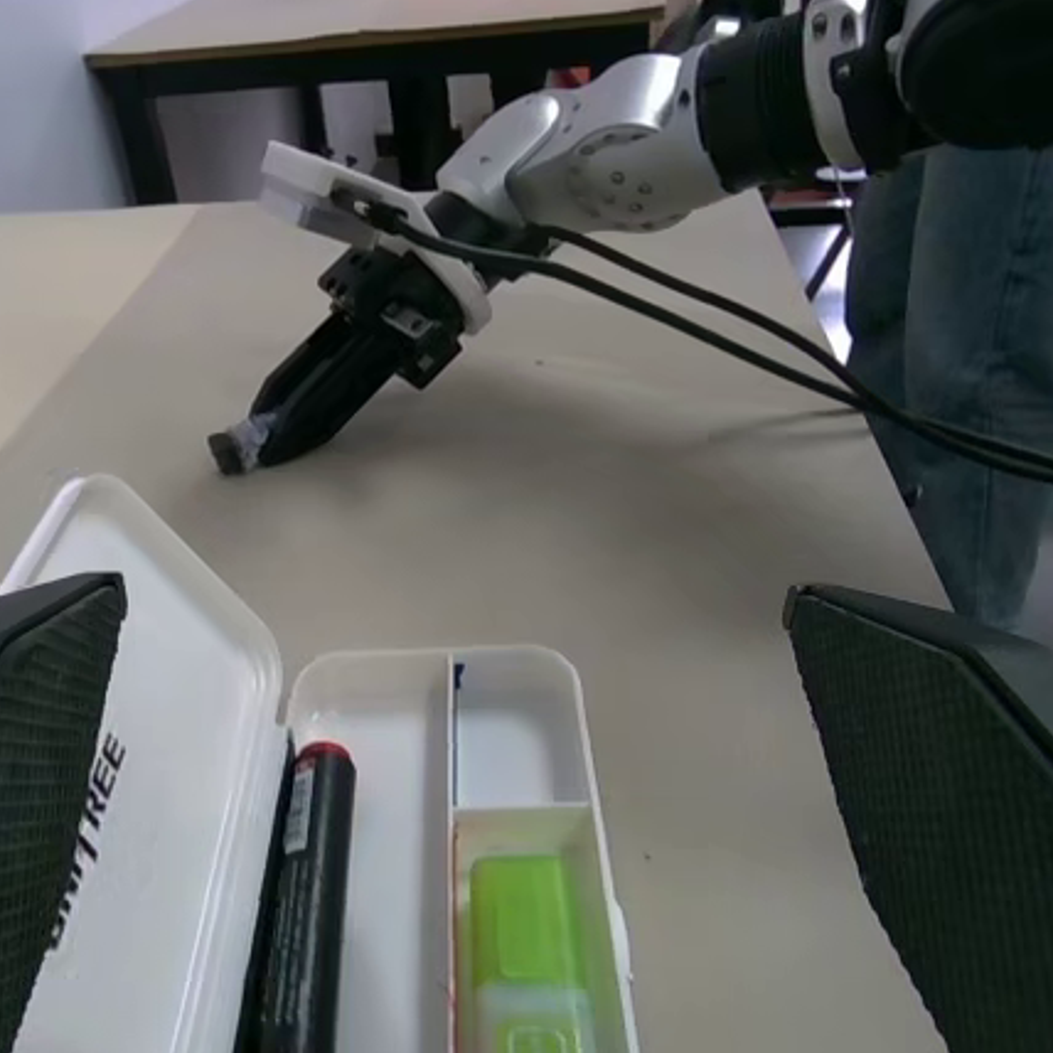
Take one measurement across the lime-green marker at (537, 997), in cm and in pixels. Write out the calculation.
Physical size ≈ 2.4 cm
Endpoints: (475, 1001), (586, 994)
Size in the image = sqrt((586 - 475)^2 + (1001 - 994)^2) = 111 px
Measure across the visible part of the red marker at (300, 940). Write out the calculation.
Physical size ≈ 1.6 cm
Endpoints: (272, 938), (341, 944)
Size in the image = sqrt((341 - 272)^2 + (944 - 938)^2) = 69 px
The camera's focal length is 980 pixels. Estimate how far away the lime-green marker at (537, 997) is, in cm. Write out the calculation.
Distance = focal length * physical size / size in the image = 980 * 2.4 / 111 = 21.2 cm
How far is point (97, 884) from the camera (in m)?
0.21
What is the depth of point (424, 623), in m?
0.33
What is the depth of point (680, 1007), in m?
0.22
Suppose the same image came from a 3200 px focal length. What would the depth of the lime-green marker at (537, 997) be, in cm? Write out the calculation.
Distance = focal length * physical size / size in the image = 3200 * 2.4 / 111 = 69.2 cm
